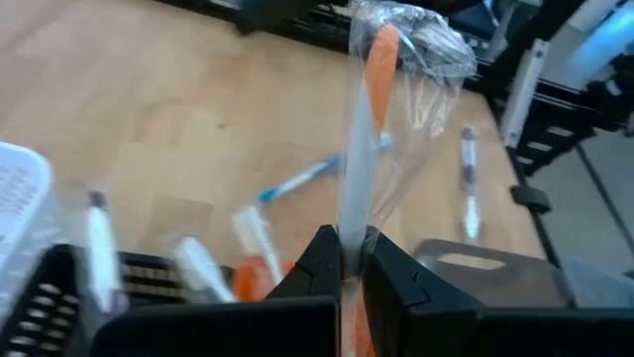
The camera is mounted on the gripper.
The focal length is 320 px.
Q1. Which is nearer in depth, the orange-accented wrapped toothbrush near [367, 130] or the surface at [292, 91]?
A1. The orange-accented wrapped toothbrush near [367, 130]

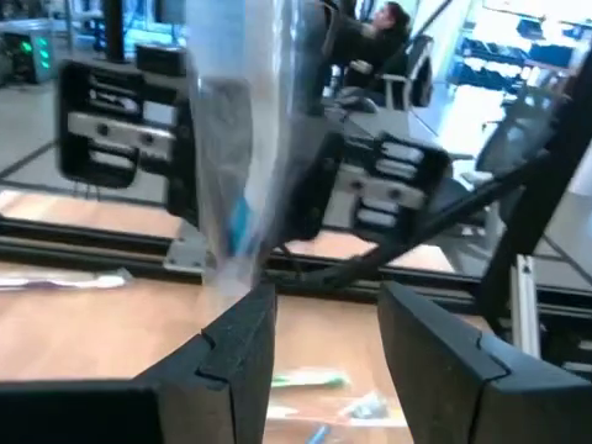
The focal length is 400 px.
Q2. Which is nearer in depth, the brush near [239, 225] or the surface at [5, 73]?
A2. The brush near [239, 225]

